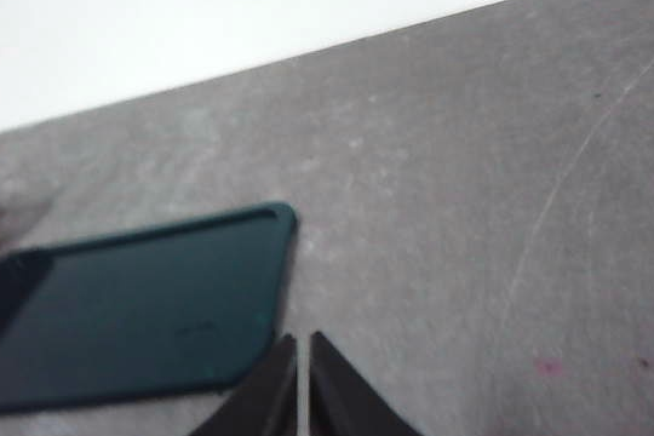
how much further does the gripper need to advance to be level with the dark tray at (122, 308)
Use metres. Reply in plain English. Close to 0.214 metres.
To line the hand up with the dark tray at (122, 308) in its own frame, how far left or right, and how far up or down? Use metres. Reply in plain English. It's 0.118 metres left and 0.114 metres down.
